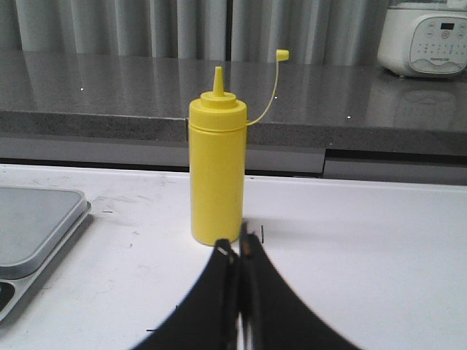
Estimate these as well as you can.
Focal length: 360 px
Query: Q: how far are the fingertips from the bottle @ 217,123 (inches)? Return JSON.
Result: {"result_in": 9.8}
